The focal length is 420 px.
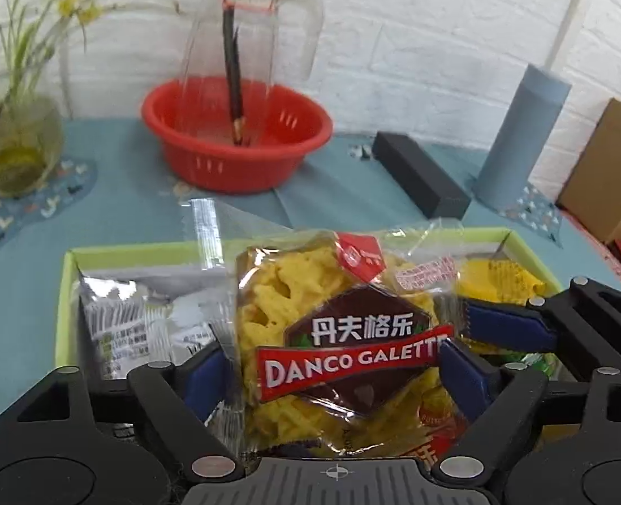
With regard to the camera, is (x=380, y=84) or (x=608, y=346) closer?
(x=608, y=346)

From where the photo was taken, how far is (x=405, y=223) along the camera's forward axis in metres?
0.424

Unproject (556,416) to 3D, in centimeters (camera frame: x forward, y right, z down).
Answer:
(8.2, 5.7, 3.9)

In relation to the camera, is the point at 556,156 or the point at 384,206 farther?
the point at 556,156

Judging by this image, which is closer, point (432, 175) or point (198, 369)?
point (198, 369)

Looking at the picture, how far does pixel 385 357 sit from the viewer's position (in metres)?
0.135

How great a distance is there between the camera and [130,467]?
58mm

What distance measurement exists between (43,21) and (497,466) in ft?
1.355

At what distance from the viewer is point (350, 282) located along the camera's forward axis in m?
0.142

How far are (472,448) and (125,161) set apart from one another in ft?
1.362

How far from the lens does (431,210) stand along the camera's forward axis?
438 mm

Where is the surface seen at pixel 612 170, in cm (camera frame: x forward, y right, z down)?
(64.8, 57.4, -15.7)

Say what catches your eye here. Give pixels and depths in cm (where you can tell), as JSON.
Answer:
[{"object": "cardboard box", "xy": [616, 172], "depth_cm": 64.1}, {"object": "clear glass pitcher", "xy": [249, 55]}, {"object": "pale blue cylinder", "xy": [520, 145], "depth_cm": 44.6}, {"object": "yellow packet", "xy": [499, 278], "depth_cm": 24.1}, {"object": "red colander bowl", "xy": [237, 145]}, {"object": "black oblong case", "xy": [418, 172], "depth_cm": 45.3}]

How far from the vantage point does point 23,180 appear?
0.316 meters

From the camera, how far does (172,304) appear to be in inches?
7.04

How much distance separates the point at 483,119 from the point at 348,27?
276 millimetres

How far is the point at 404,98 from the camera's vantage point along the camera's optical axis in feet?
1.786

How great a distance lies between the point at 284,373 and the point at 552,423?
0.260 ft
